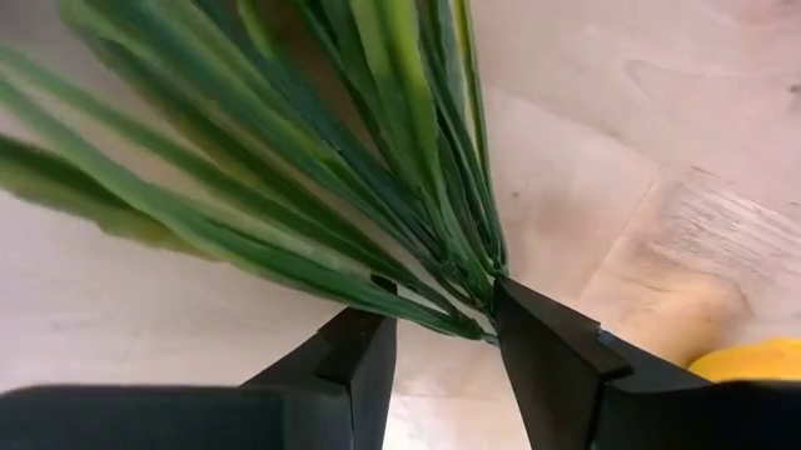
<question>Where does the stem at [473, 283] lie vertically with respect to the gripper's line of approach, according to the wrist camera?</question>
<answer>Up by 1.1 cm</answer>
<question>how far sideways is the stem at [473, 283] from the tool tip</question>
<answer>Right by 0.6 cm</answer>
